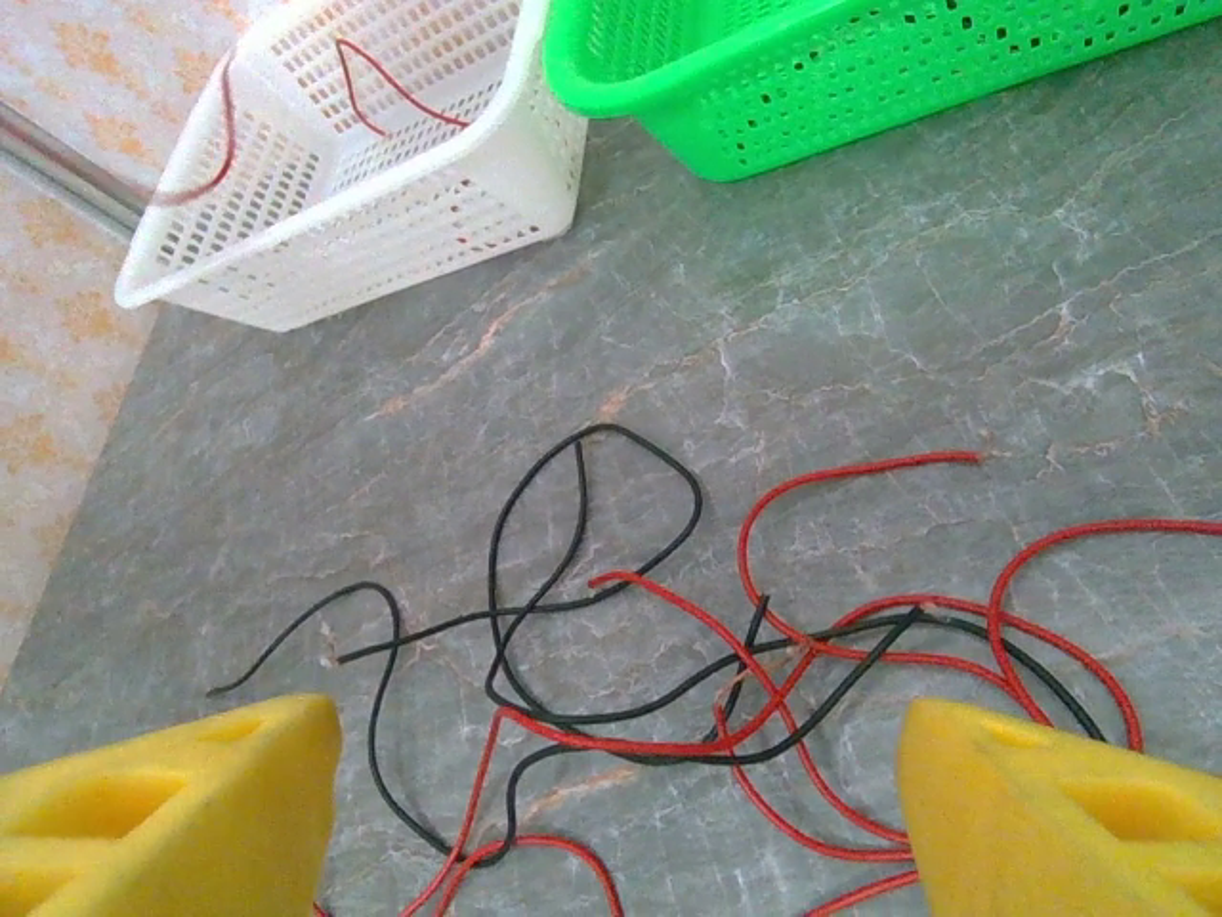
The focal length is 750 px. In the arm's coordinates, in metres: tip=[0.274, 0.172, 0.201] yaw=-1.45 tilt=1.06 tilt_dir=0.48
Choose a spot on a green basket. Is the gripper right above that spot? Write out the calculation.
Green basket: pixel (749, 86)
Going straight down, the gripper lands at: (936, 811)
Error right in the image ≈ -0.007 m
Error up in the image ≈ 0.270 m
Image right, in the arm's axes = (cos(yaw), sin(yaw)) = (cos(-1.45), sin(-1.45)) = (0.121, -0.993)
Image up, in the arm's axes = (-sin(yaw), cos(yaw)) = (0.993, 0.121)
Move = error right × image right + error up × image up = -0.007 × (0.121, -0.993) + 0.270 × (0.993, 0.121) = (0.267, 0.040) m
Goal = tip + move = (0.274, 0.172) + (0.267, 0.040) = (0.541, 0.212) m
Distance to move = √(0.267² + 0.040²) = 0.270 m
Lined up (within 0.02 m)? 0.270 ≥ 0.02, so no
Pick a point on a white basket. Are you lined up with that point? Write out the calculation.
White basket: pixel (333, 214)
Going straight down, the gripper lands at: (936, 811)
Error right in the image ≈ -0.217 m
Error up in the image ≈ 0.276 m
Image right, in the arm's axes = (cos(yaw), sin(yaw)) = (cos(-1.45), sin(-1.45)) = (0.121, -0.993)
Image up, in the arm's axes = (-sin(yaw), cos(yaw)) = (0.993, 0.121)
Move = error right × image right + error up × image up = -0.217 × (0.121, -0.993) + 0.276 × (0.993, 0.121) = (0.248, 0.249) m
Goal = tip + move = (0.274, 0.172) + (0.248, 0.249) = (0.522, 0.421) m
Distance to move = √(0.248² + 0.249²) = 0.351 m
Lined up (within 0.02 m)? 0.351 ≥ 0.02, so no
